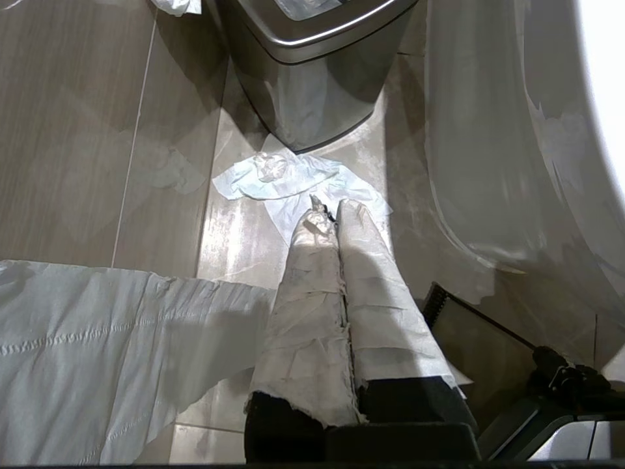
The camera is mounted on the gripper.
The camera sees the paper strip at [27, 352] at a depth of 0.12 metres.
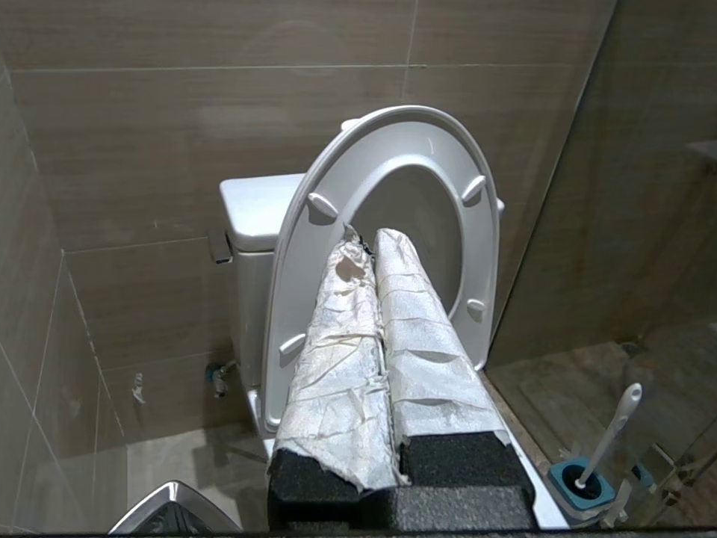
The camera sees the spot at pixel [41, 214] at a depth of 0.72 metres.
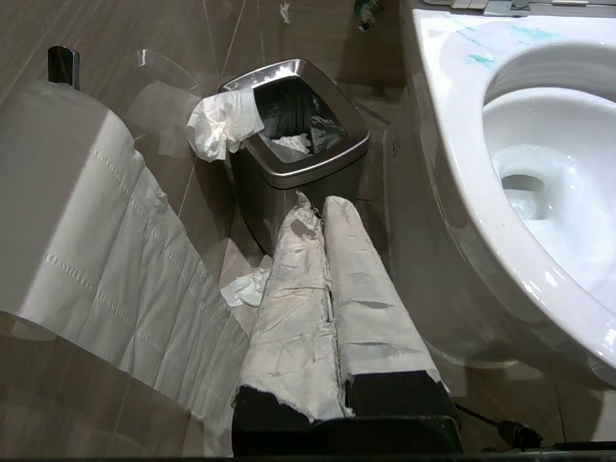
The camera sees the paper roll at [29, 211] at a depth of 0.16 metres.
